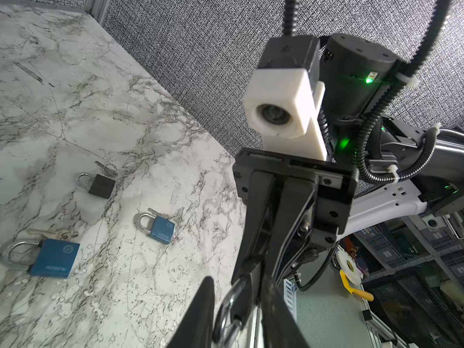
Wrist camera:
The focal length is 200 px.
Lateral shift needed to align the end effector with the larger blue padlock @ x=53, y=261 (cm)? Count right as positive.
-20.6

Robot self-check: advance 28 cm in gripper direction; still short of the small blue padlock @ x=161, y=230?
no

What is the lateral distance, with direction, from the gripper tips to the small blue padlock @ x=161, y=230 (cm)? Count right as positive.
-12.4

How far must the end effector move forward until its tips are level with the larger blue padlock @ x=53, y=261 (cm)?
10.4

